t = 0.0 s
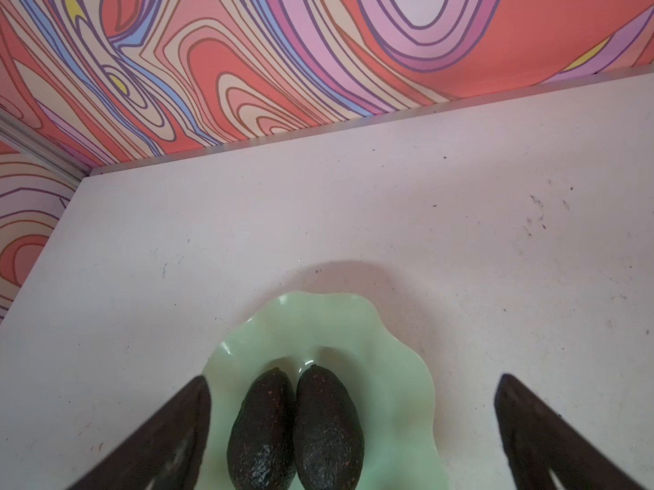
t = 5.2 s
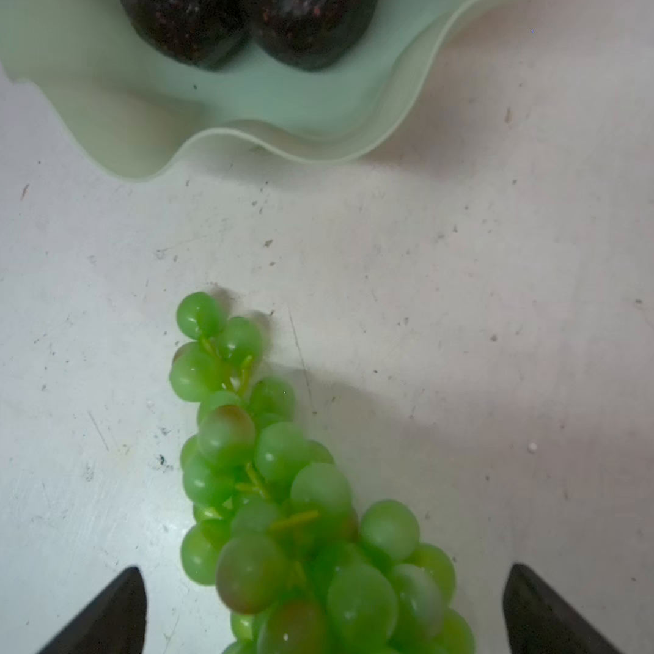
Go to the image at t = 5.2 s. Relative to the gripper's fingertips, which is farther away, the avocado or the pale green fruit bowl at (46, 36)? the pale green fruit bowl
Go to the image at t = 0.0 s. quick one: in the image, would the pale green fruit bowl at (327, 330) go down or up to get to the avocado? down
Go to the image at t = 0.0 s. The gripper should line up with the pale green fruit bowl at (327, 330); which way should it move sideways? left
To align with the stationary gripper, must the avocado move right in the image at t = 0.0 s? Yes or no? yes
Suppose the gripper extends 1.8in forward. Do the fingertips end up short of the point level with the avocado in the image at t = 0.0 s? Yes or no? yes
